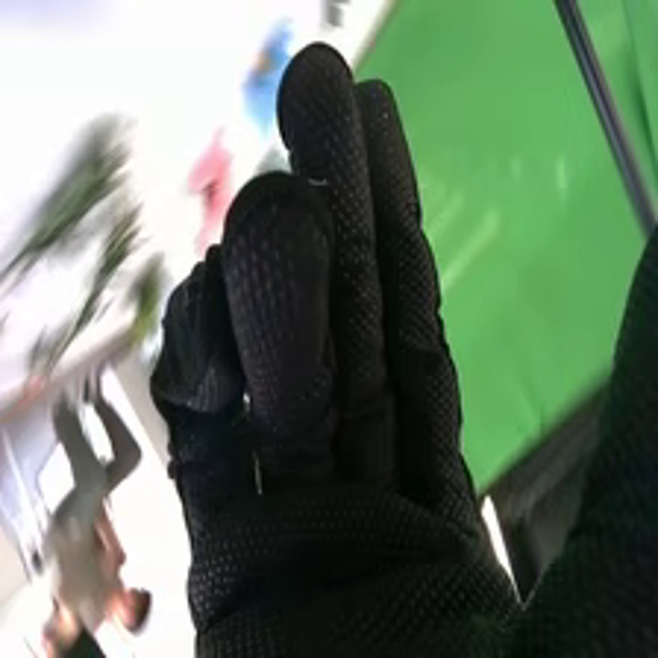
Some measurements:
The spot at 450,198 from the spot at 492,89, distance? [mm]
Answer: 235
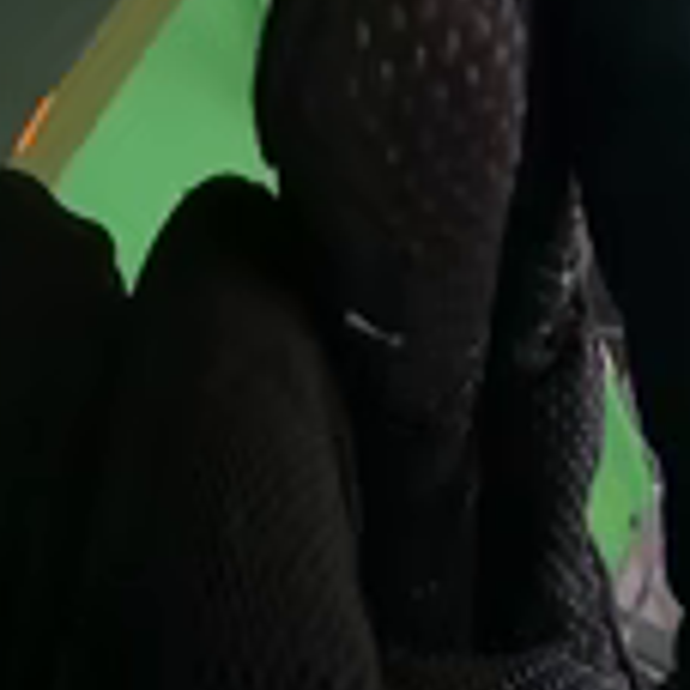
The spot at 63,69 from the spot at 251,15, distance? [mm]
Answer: 981
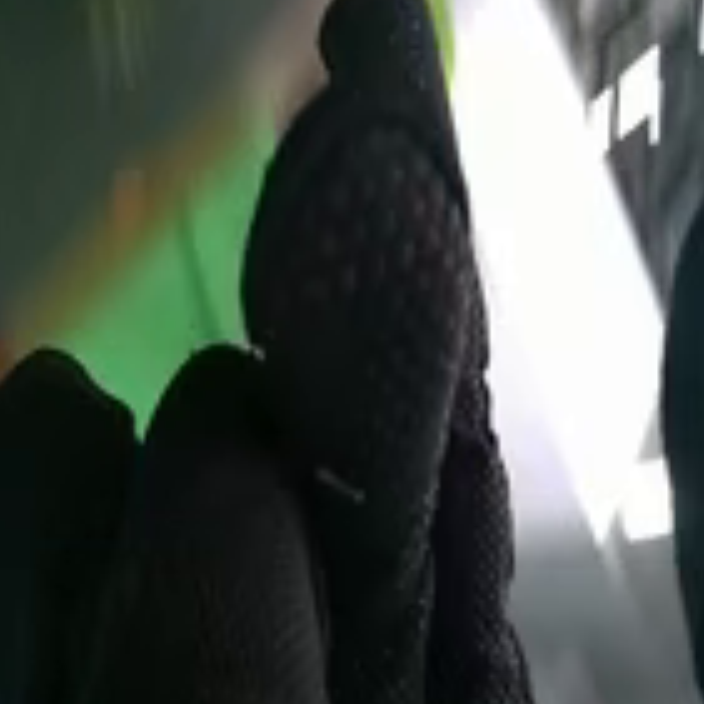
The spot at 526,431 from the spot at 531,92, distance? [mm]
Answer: 976
